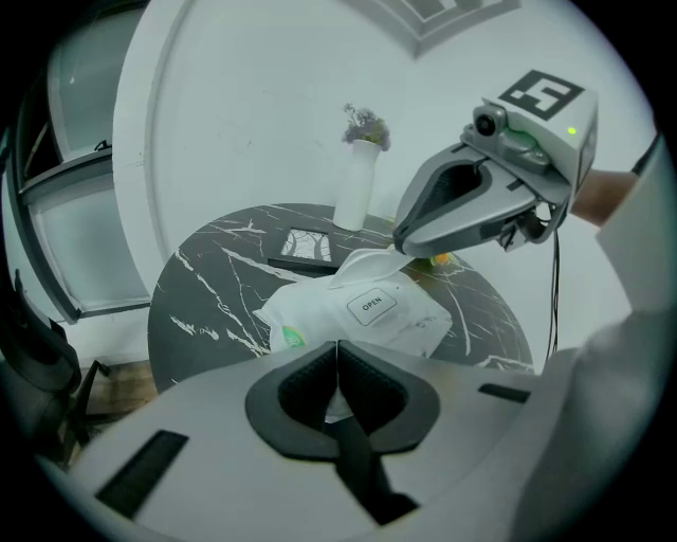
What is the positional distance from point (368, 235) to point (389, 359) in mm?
406

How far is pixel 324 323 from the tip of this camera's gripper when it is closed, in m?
0.03

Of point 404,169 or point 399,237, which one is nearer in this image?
point 399,237

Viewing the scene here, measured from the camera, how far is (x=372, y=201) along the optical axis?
76.5 cm

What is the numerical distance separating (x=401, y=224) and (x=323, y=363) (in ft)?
0.36

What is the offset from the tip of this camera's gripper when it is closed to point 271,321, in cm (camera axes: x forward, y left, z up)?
(0.9, 6.1, 1.0)

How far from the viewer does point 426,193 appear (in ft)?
0.37

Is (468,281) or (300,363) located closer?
(300,363)

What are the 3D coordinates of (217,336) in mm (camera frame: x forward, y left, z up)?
(125, 115, -66)

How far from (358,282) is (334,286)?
25mm

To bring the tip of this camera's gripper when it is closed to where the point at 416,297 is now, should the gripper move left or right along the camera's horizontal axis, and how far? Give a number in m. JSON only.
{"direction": "right", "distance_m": 0.078}

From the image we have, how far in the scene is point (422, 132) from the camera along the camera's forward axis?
0.54 meters

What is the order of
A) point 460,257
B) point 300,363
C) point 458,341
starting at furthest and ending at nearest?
point 460,257 > point 458,341 > point 300,363

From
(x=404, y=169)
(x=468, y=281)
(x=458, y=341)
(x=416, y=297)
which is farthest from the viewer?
(x=404, y=169)

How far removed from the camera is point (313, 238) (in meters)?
0.33

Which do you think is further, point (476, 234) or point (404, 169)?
point (404, 169)

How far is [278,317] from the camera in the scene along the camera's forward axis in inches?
4.58

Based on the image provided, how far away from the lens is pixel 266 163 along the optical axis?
44.8 cm

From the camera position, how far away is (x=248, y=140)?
37.3 cm

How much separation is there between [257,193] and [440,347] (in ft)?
2.06

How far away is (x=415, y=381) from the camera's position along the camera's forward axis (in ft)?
0.18

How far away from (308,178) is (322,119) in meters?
0.23

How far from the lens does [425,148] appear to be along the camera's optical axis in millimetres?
554

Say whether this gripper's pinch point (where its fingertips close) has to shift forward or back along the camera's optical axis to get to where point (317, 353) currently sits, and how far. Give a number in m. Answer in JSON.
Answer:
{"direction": "back", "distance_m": 0.018}

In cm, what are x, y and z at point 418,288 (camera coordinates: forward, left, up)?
(18.6, -10.2, -2.6)

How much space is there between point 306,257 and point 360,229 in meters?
0.26

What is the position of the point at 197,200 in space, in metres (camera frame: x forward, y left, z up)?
(0.381, 0.437, 0.209)
